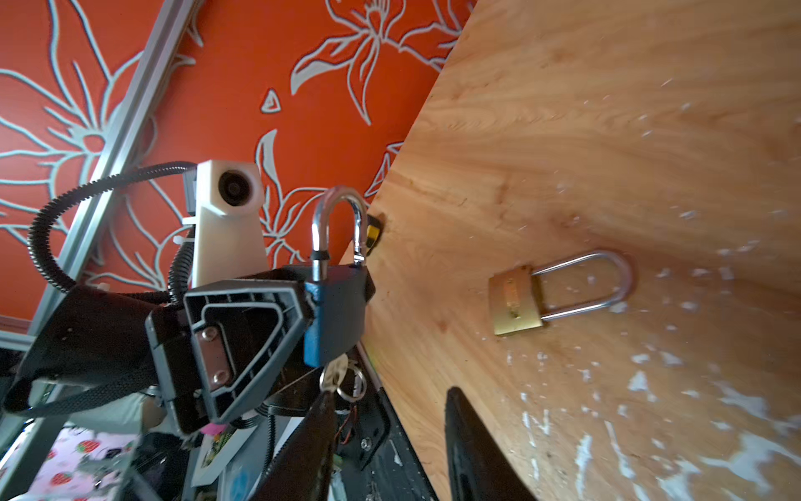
If the brass padlock @ (515, 304) tows the blue padlock @ (334, 308) behind it, which way is the pair heading in the image, right or left? -> right
Is it wrong to say the brass padlock @ (515, 304) isn't to the left of the blue padlock @ (334, 308)? -> no
